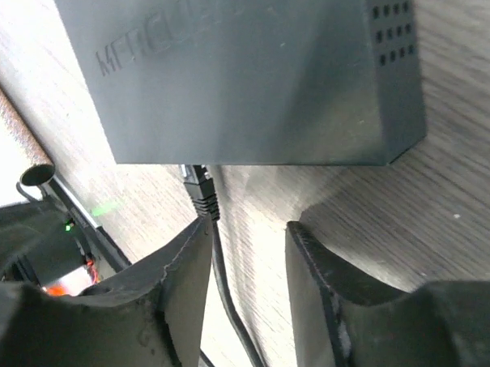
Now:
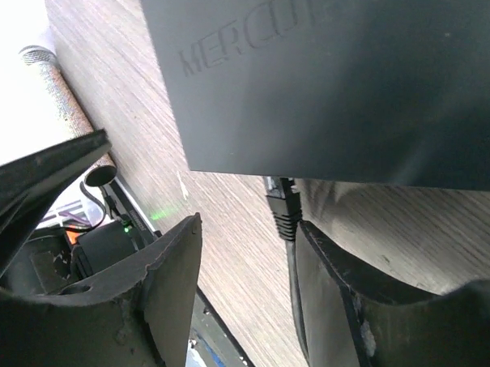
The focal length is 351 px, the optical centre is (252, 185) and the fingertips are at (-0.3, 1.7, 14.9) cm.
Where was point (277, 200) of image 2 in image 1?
[193, 186]
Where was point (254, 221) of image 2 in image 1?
[182, 208]
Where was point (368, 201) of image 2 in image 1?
[268, 182]
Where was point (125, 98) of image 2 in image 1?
[55, 96]
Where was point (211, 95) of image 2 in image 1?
[127, 92]
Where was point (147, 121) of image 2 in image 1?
[79, 119]
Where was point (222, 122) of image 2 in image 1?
[138, 117]
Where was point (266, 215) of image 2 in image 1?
[189, 201]
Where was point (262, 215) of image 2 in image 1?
[188, 201]
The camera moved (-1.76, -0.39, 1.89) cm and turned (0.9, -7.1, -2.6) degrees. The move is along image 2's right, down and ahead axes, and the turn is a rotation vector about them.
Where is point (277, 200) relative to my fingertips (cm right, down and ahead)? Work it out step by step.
Same point in image 1: (193, 186)
Lens distortion: small
Corrected for the turn = (193, 186) rotated by (-0.9, 7.1, 2.6) degrees = (237, 190)
Disparity in x = 237 - 277 = -40 px
Pixels from centre = 237 - 252 = -15 px
Depth = (focal length * move right - pixels from centre * move ahead) / disparity = (351 * (-1.76) - (-15) * 1.89) / (-40) = (-617.76 - (-28.35)) / (-40) = -589.41 / (-40) = 14.7 cm
Right of the camera = (x - centre x) * depth / focal length = (277 - 252) * 14.7 / 351 = 1.0 cm
Down from the camera = (y - centre y) * depth / focal length = (200 - 185) * 14.7 / 351 = 0.6 cm
Offset = (right, down, depth) - fingertips = (1.0, 0.6, 14.7) - (-0.3, 1.7, 14.9) = (1.3, -1.1, -0.2) cm
Between the fingers? maybe
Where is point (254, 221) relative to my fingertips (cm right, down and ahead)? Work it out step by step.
Same point in image 1: (182, 208)
Lens distortion: small
Corrected for the turn = (182, 208) rotated by (-0.9, 7.1, 2.6) degrees = (225, 211)
Disparity in x = 225 - 254 = -29 px
Pixels from centre = 225 - 252 = -27 px
Depth = (focal length * move right - pixels from centre * move ahead) / disparity = (351 * (-1.76) - (-27) * 1.89) / (-29) = (-617.76 - (-51.03)) / (-29) = -566.73 / (-29) = 19.5 cm
Right of the camera = (x - centre x) * depth / focal length = (254 - 252) * 19.5 / 351 = 0.1 cm
Down from the camera = (y - centre y) * depth / focal length = (221 - 185) * 19.5 / 351 = 2.0 cm
Offset = (right, down, depth) - fingertips = (0.1, 2.0, 19.5) - (-0.3, 1.7, 14.9) = (0.4, 0.3, 4.6) cm
Between the fingers? no
